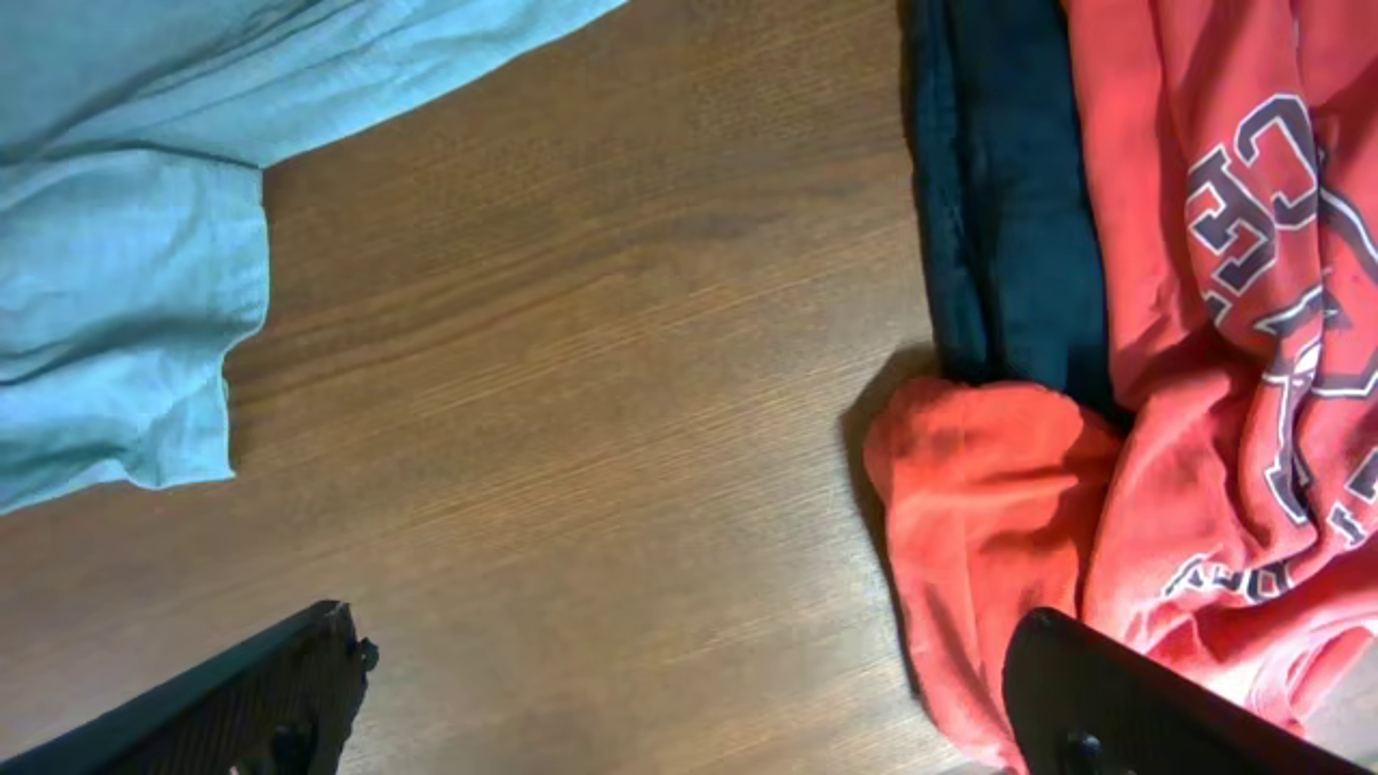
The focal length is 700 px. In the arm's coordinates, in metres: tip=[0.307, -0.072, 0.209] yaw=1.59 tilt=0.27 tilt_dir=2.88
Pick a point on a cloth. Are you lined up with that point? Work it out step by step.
Cloth: pixel (164, 95)
Going straight down, the gripper lands at: (647, 380)
Error right in the image ≈ -0.192 m
Error up in the image ≈ 0.117 m
Image right, in the arm's axes = (cos(yaw), sin(yaw)) = (cos(1.59), sin(1.59)) = (-0.019, 1.000)
Image up, in the arm's axes = (-sin(yaw), cos(yaw)) = (-1.000, -0.019)
Move = error right · image right + error up · image up = -0.192 · (-0.019, 1.000) + 0.117 · (-1.000, -0.019) = (-0.113, -0.194) m
Goal = tip + move = (0.307, -0.072) + (-0.113, -0.194) = (0.194, -0.266) m
Length of the move = √((-0.113)² + (-0.194)²) = 0.225 m
Lined up (within 0.02 m)? 0.225 ≥ 0.02, so no
